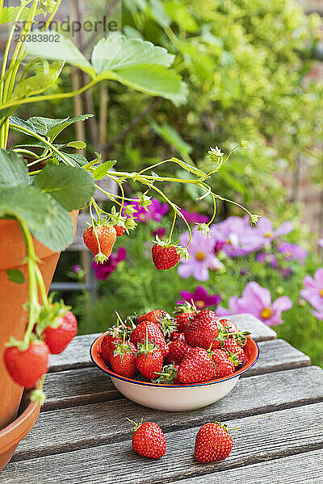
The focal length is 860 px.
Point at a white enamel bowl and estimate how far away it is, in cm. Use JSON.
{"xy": [175, 391], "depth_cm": 85.8}
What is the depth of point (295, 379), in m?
0.957
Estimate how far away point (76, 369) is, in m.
0.975
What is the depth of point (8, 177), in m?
0.685
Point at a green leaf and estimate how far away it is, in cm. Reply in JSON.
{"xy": [127, 54], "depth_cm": 69.0}
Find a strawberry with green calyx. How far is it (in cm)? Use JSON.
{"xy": [27, 360], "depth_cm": 64.2}
